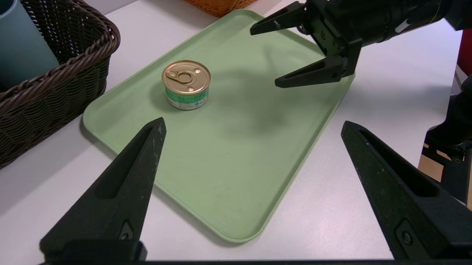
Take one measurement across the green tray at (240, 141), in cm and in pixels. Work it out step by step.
True span ≈ 27.1 cm
Opposite edges: (162, 56), (300, 167)
Apparent span = sqrt((300 - 162)^2 + (167 - 56)^2) = 177 px
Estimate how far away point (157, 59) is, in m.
0.370
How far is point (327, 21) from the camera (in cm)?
26.1
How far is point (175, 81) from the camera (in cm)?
32.1
